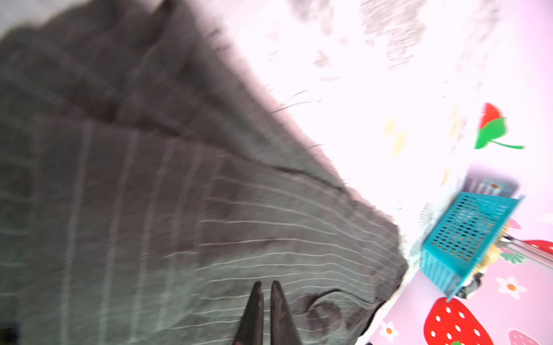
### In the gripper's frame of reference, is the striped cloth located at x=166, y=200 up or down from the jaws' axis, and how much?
4.3 cm up

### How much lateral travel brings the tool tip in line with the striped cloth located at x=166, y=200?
4.4 cm to the left

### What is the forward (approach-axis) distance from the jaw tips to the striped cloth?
1.0 cm

